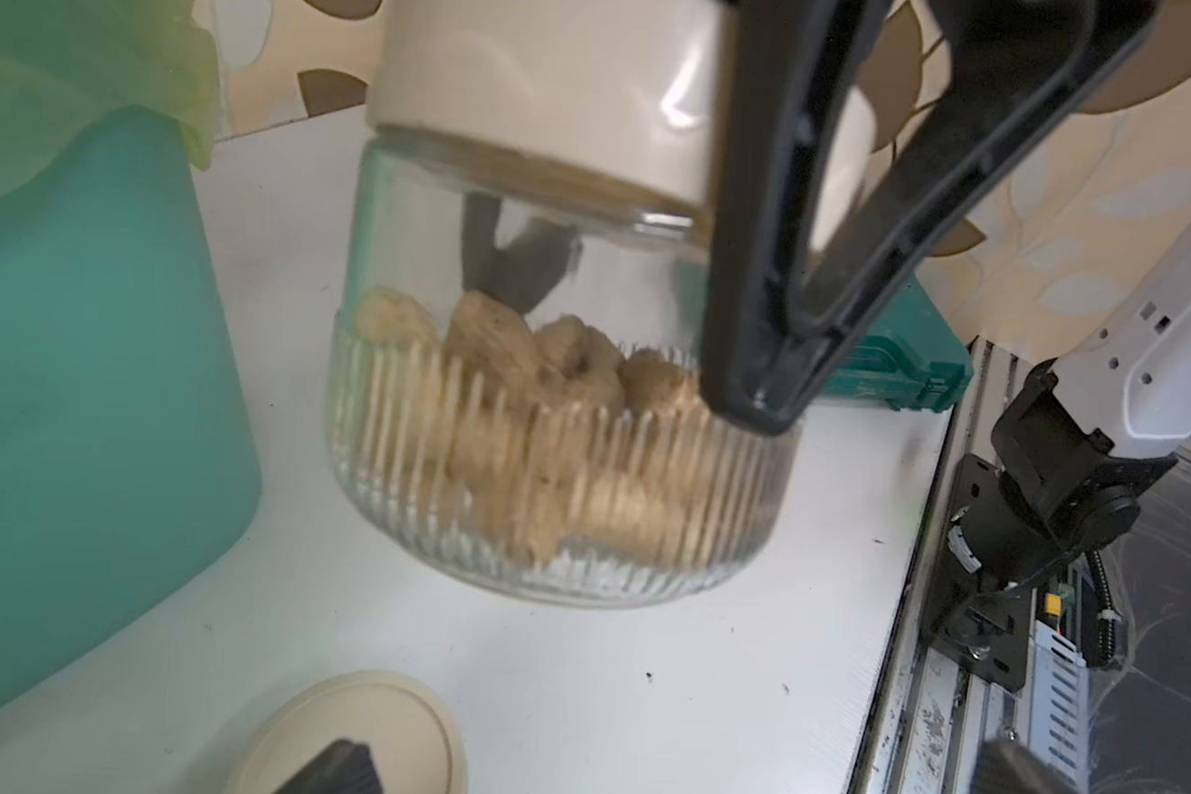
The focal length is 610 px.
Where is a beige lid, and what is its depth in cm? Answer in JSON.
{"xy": [560, 56], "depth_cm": 7.7}
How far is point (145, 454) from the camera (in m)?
0.245
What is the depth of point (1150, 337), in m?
0.319
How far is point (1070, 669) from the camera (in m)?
0.416
